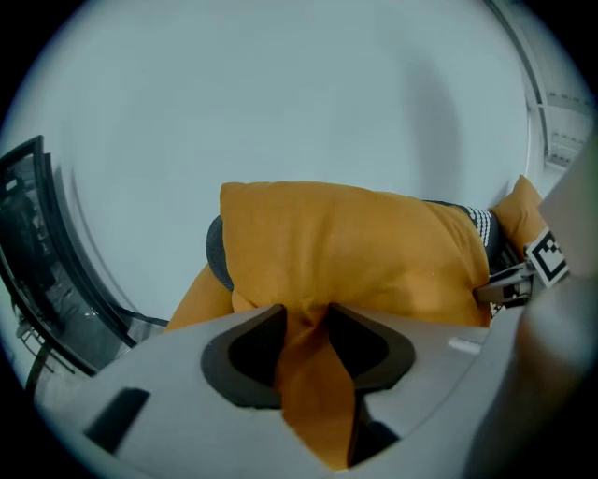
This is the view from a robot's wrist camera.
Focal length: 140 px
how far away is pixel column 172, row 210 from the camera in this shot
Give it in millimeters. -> 266 mm
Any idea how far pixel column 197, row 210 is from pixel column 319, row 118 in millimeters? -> 334 mm
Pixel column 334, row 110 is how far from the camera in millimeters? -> 241 mm
